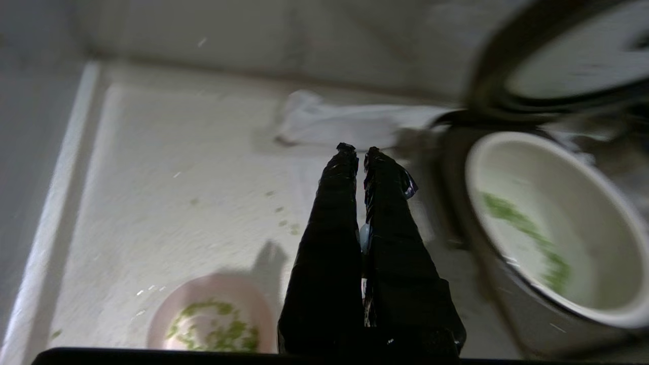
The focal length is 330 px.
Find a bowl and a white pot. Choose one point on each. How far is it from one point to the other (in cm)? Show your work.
Bowl: at (213, 317), depth ≈ 36.8 cm
White pot: at (573, 246), depth ≈ 44.0 cm
Gap across the image ≈ 46.4 cm
Depth gap = 44.0 - 36.8 = 7.2 cm
Total distance = √(gap across the image² + depth gap²) = √(46.4² + 7.2²) = 47.0 cm
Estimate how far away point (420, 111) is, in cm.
64.0
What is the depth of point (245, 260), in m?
0.42
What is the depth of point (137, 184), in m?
0.44
